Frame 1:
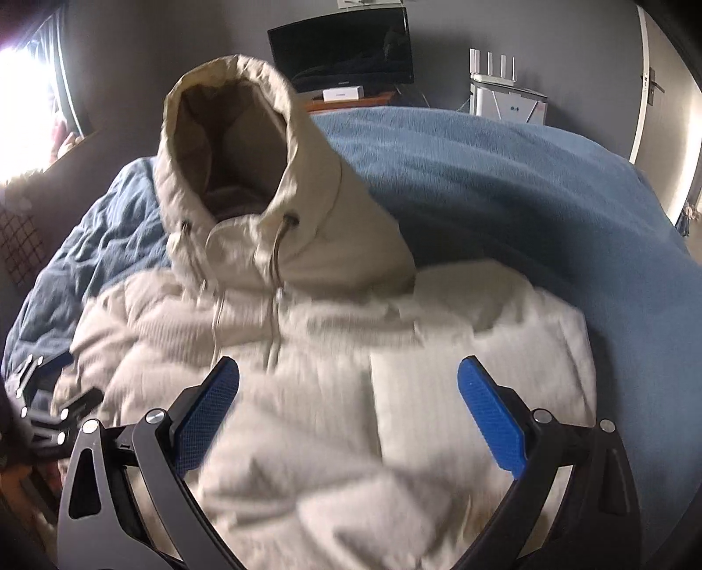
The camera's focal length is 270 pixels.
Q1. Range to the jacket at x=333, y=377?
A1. 16.7 centimeters

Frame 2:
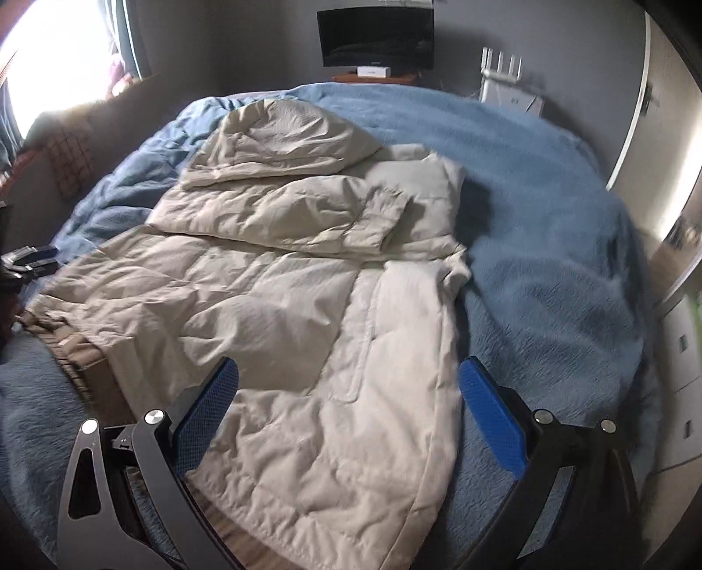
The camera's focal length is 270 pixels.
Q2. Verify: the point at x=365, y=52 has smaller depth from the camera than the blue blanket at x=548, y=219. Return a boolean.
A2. False

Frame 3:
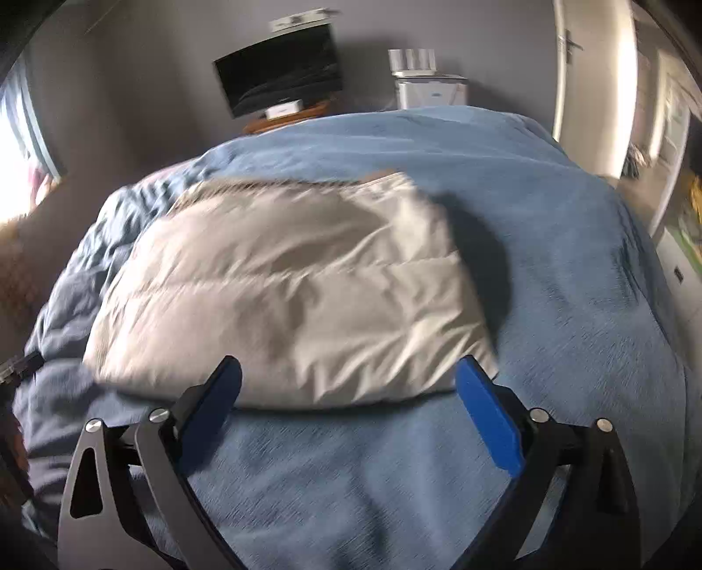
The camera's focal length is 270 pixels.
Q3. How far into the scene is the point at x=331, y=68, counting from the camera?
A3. 115.0 centimeters

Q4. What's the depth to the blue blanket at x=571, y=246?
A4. 26.3 centimeters

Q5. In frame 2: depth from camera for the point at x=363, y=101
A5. 65.9 centimeters

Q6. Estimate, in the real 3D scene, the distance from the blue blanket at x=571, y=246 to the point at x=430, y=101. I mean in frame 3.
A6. 135.9 centimeters

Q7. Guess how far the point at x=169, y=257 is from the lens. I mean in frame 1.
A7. 25.2 centimeters

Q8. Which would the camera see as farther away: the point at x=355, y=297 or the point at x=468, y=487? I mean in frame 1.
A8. The point at x=355, y=297

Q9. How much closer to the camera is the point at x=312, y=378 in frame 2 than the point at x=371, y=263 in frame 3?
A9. 4.5 centimeters

